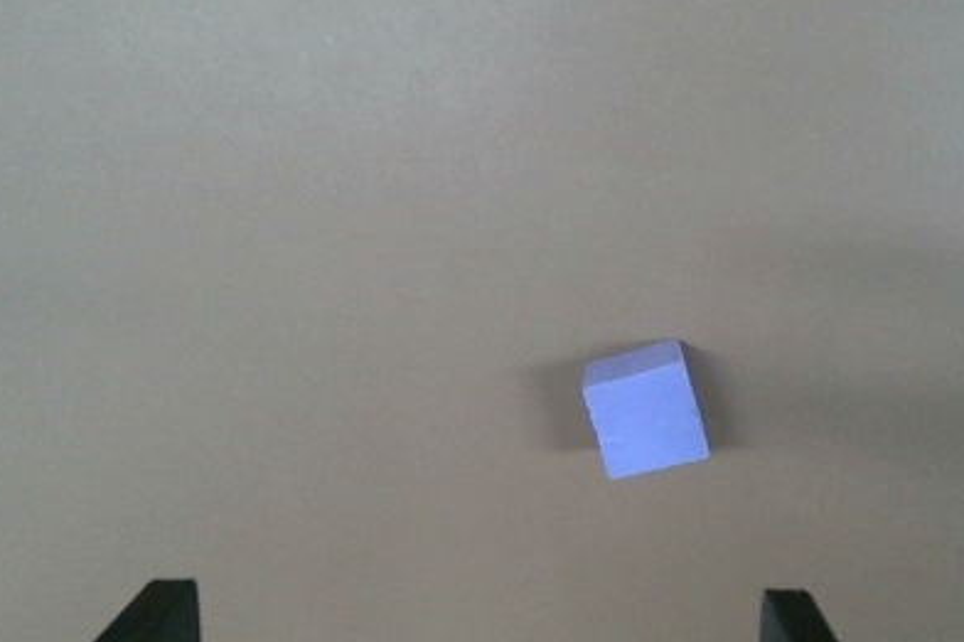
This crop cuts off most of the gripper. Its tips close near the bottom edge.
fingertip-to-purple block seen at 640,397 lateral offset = 7 cm right.
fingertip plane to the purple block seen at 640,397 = 38 cm.
